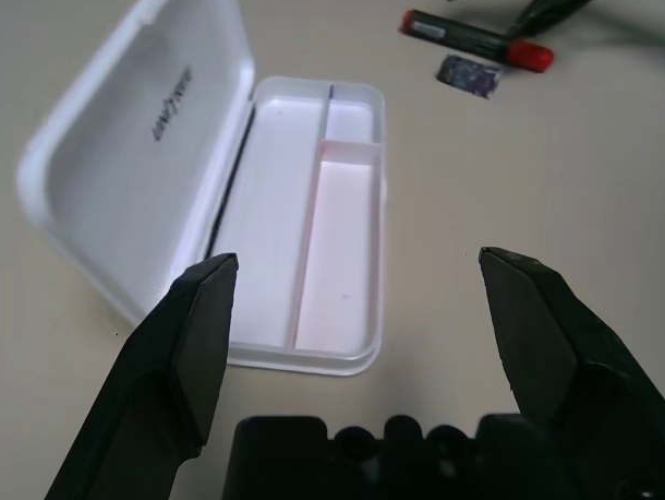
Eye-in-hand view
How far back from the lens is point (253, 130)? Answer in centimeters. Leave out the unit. 26.8
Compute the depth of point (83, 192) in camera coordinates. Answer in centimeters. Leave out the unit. 14.4
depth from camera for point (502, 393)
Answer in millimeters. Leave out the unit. 178
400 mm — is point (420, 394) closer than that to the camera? Yes.
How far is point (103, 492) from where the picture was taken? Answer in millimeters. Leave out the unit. 62
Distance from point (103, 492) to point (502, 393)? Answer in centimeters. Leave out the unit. 15.8
